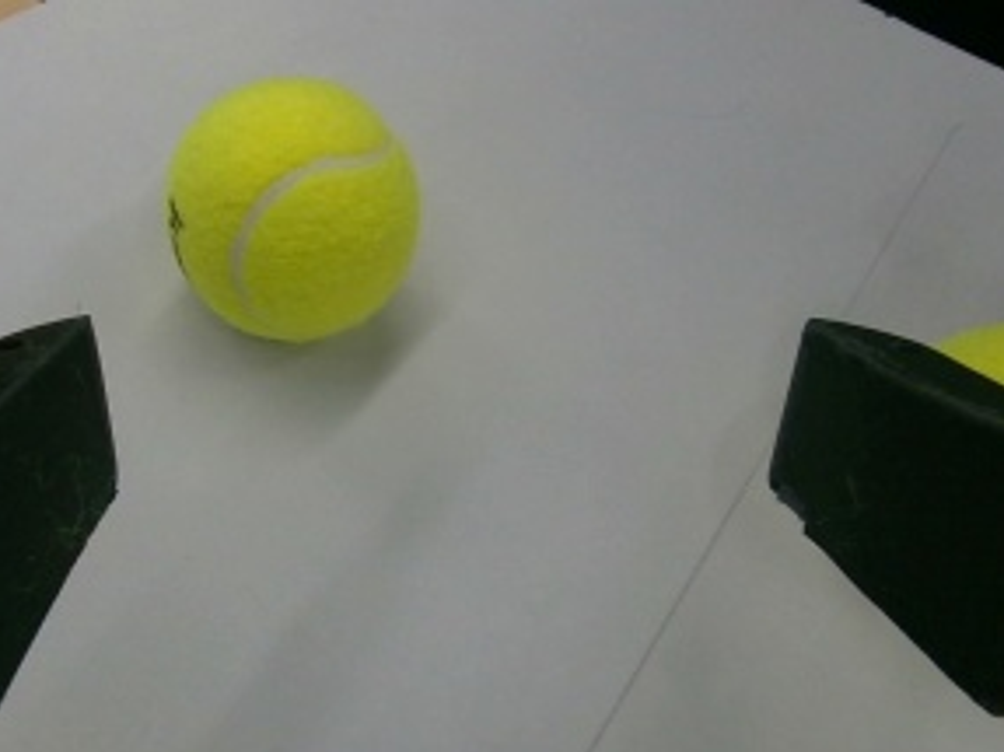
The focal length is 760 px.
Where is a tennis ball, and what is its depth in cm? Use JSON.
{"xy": [295, 197], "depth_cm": 17.0}
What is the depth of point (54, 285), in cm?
21.7
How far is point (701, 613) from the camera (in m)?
0.193
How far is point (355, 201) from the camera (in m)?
0.175
